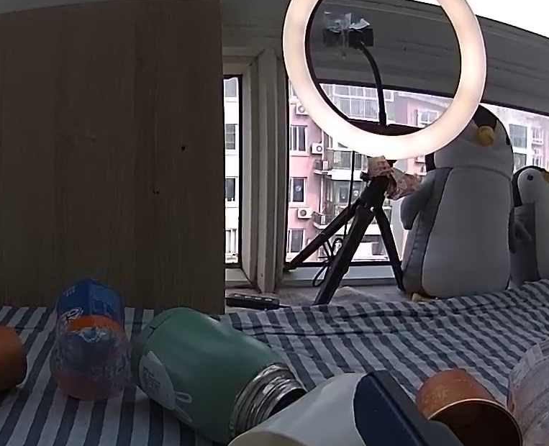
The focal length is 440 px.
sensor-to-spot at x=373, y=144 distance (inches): 21.3
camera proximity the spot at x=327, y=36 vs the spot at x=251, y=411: spot at x=251, y=411
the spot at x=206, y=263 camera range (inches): 21.1
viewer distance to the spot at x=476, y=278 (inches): 23.6
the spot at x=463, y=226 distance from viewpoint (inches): 23.8
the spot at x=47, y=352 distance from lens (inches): 14.5
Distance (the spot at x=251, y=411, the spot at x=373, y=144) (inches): 15.2
